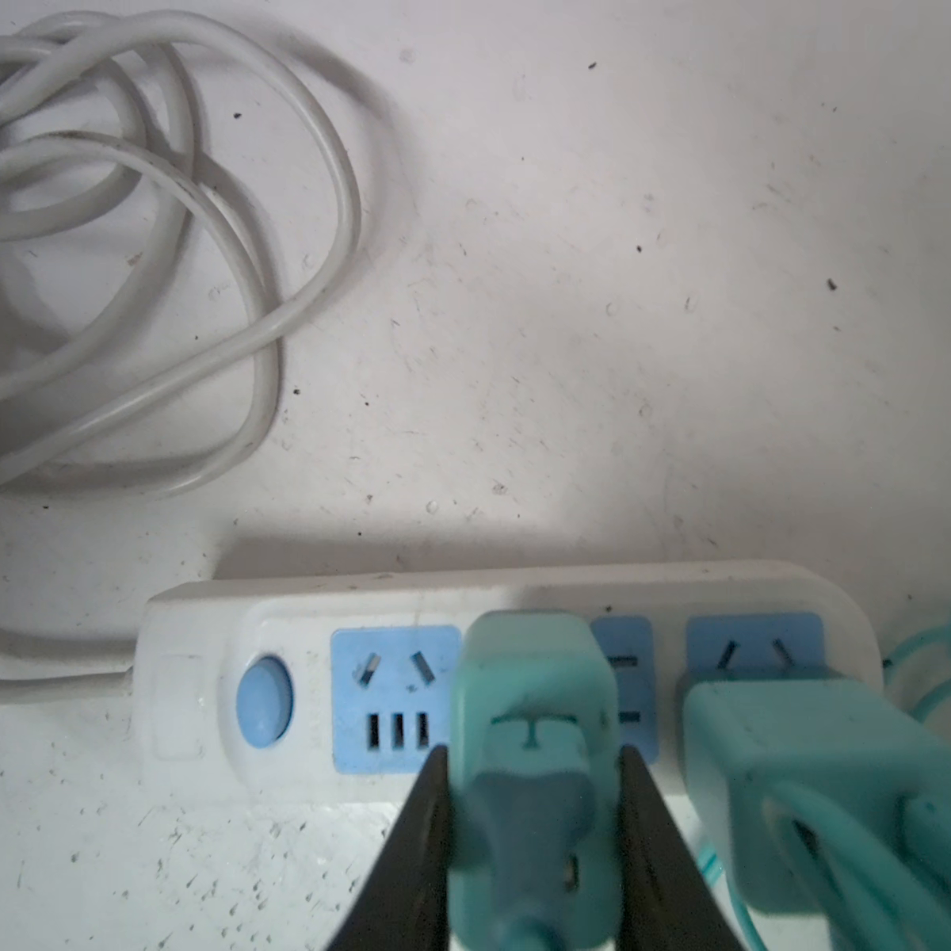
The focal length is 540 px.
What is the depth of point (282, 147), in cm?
17.1
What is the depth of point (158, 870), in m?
0.16
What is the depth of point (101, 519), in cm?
16.8
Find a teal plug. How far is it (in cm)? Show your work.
Location: (526, 684)
Edges: (448, 781), (620, 781)
Apparent span = 620 - 448 = 172 px
Actual span ~ 2.6 cm
Distance from the camera = focal length * actual span / apparent span = 540 * 2.6 / 172 = 8.2 cm
